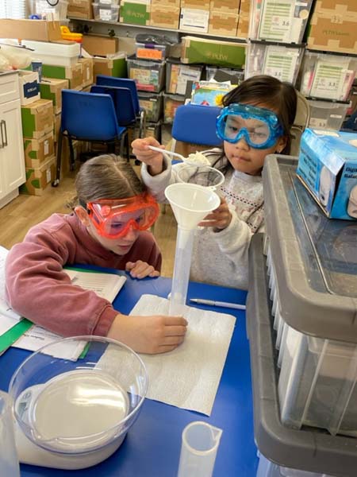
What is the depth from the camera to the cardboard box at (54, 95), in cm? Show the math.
Edges: (55, 79), (56, 114)
Physical size across the view: about 31.7 cm
Apparent size = sqrt((56 - 55)^2 + (114 - 79)^2) = 35 px
Focal length: about 400 px
Depth = focal length * physical size / apparent size = 400 * 31.7 / 35 = 362.3 cm
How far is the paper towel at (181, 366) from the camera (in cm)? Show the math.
Edges: (129, 314), (231, 340)
Physical size across the view: about 19.6 cm
Apparent size = sqrt((231 - 129)^2 + (340 - 314)^2) = 105 px
Depth = focal length * physical size / apparent size = 400 * 19.6 / 105 = 74.7 cm
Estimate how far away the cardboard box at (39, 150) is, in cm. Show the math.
Edges: (52, 132), (26, 167)
Physical size across the view: about 37.0 cm
Apparent size = sqrt((52 - 26)^2 + (167 - 132)^2) = 44 px
Depth = focal length * physical size / apparent size = 400 * 37.0 / 44 = 336.4 cm
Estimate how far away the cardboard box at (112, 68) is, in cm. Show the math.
Edges: (93, 68), (127, 68)
Physical size across the view: about 38.5 cm
Apparent size = 127 - 93 = 34 px
Depth = focal length * physical size / apparent size = 400 * 38.5 / 34 = 452.9 cm
